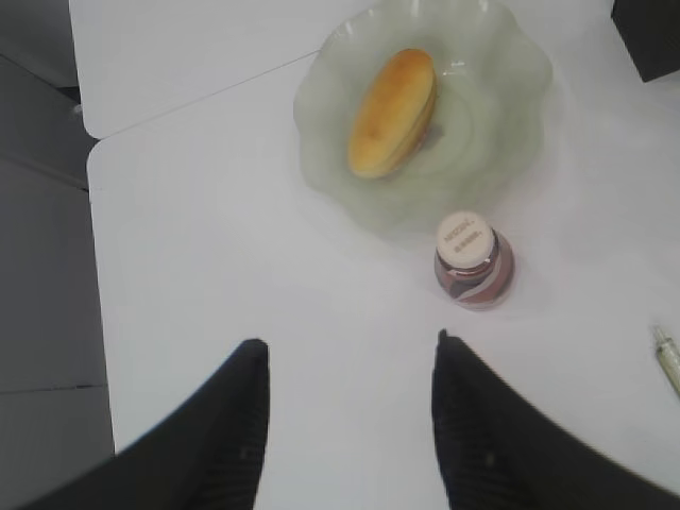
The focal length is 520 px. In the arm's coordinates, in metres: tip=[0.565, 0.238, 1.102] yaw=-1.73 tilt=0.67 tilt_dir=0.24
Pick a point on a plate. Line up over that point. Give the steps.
Plate: pixel (320, 118)
Going straight down, the gripper lands at: (465, 370)
Offset right in the picture: about -0.117 m
Offset up in the picture: about 0.224 m
Picture right, in the arm's axes = (cos(yaw), sin(yaw)) = (cos(-1.73), sin(-1.73)) = (-0.159, -0.987)
Picture up, in the arm's axes = (-sin(yaw), cos(yaw)) = (0.987, -0.159)
Move = offset right * picture right + offset up * picture up = -0.117 * (-0.159, -0.987) + 0.224 * (0.987, -0.159) = (0.240, 0.080) m
Target = tip + move = (0.565, 0.238) + (0.240, 0.080) = (0.805, 0.318) m
Distance to move = sqrt(0.240^2 + 0.080^2) = 0.253 m
Lined up already (within 0.02 m)? 0.253 >= 0.02, so no
